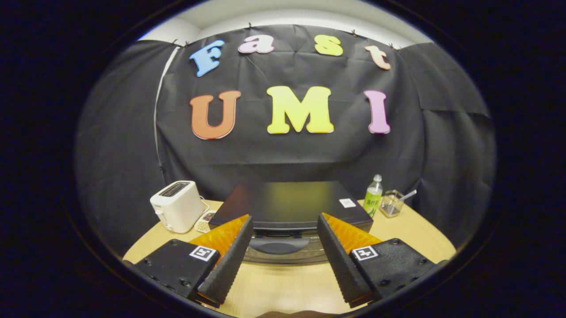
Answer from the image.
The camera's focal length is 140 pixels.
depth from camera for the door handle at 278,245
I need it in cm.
18.2 cm.
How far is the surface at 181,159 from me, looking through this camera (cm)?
66.7 cm.
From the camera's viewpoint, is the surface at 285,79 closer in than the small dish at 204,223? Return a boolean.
False
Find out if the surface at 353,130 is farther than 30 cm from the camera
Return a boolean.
True
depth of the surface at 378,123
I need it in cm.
66.5 cm.
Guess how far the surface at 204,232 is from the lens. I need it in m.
0.386 m.
